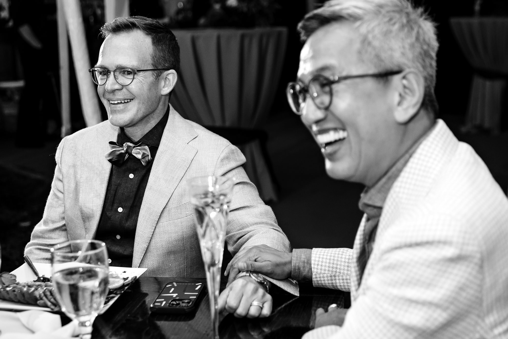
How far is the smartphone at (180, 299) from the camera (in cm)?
177.5
